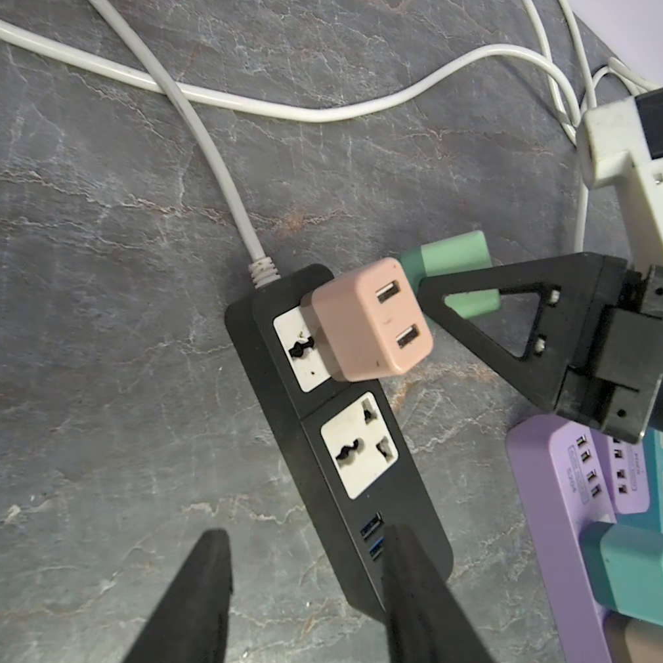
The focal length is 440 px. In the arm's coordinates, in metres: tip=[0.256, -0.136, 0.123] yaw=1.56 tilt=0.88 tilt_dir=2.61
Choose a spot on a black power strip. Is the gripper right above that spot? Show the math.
Black power strip: at (342, 448)
Where the gripper would land: (156, 496)
Error right in the picture ≈ 0.077 m
Error up in the picture ≈ 0.017 m
Picture right, in the arm's axes = (cos(yaw), sin(yaw)) = (cos(1.56), sin(1.56)) = (0.011, 1.000)
Picture up, in the arm's axes = (-sin(yaw), cos(yaw)) = (-1.000, 0.011)
Move = error right × picture right + error up × picture up = 0.077 × (0.011, 1.000) + 0.017 × (-1.000, 0.011) = (-0.016, 0.077) m
Goal = tip + move = (0.256, -0.136) + (-0.016, 0.077) = (0.240, -0.059) m
Length of the move = √((-0.016)² + 0.077²) = 0.079 m
Lined up (within 0.02 m)? 0.079 ≥ 0.02, so no
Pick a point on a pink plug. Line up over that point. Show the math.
Pink plug: at (373, 321)
Where the gripper would land: (156, 496)
Error right in the picture ≈ 0.055 m
Error up in the picture ≈ 0.061 m
Picture right, in the arm's axes = (cos(yaw), sin(yaw)) = (cos(1.56), sin(1.56)) = (0.011, 1.000)
Picture up, in the arm's axes = (-sin(yaw), cos(yaw)) = (-1.000, 0.011)
Move = error right × picture right + error up × picture up = 0.055 × (0.011, 1.000) + 0.061 × (-1.000, 0.011) = (-0.060, 0.056) m
Goal = tip + move = (0.256, -0.136) + (-0.060, 0.056) = (0.196, -0.080) m
Length of the move = √((-0.060)² + 0.056²) = 0.082 m
Already lined up (within 0.02 m)? 0.082 ≥ 0.02, so no
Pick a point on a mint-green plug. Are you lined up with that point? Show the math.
Mint-green plug: at (446, 252)
Where the gripper would land: (156, 496)
Error right in the picture ≈ 0.132 m
Error up in the picture ≈ 0.110 m
Picture right, in the arm's axes = (cos(yaw), sin(yaw)) = (cos(1.56), sin(1.56)) = (0.011, 1.000)
Picture up, in the arm's axes = (-sin(yaw), cos(yaw)) = (-1.000, 0.011)
Move = error right × picture right + error up × picture up = 0.132 × (0.011, 1.000) + 0.110 × (-1.000, 0.011) = (-0.109, 0.133) m
Goal = tip + move = (0.256, -0.136) + (-0.109, 0.133) = (0.147, -0.003) m
Length of the move = √((-0.109)² + 0.133²) = 0.172 m
Lined up (within 0.02 m)? 0.172 ≥ 0.02, so no
